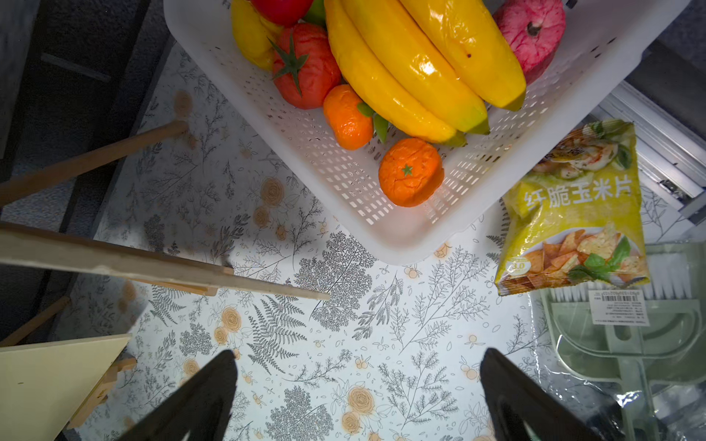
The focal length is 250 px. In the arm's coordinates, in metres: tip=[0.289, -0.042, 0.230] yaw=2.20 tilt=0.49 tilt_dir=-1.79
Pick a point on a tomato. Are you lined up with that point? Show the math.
Tomato: at (307, 72)
Where the gripper would land: (417, 249)
Offset right in the image ≈ -0.101 m
Offset up in the image ≈ 0.172 m
Image right, in the arm's axes = (cos(yaw), sin(yaw)) = (cos(2.20), sin(2.20)) = (-0.589, 0.808)
Image up, in the arm's axes = (-sin(yaw), cos(yaw)) = (-0.808, -0.589)
Move = offset right * image right + offset up * image up = -0.101 * (-0.589, 0.808) + 0.172 * (-0.808, -0.589) = (-0.079, -0.183) m
New position = tip + move = (0.289, -0.042) + (-0.079, -0.183) = (0.210, -0.225) m
Length of the move = sqrt((-0.079)^2 + (-0.183)^2) = 0.199 m
Lined up (within 0.02 m)? 0.199 >= 0.02, so no
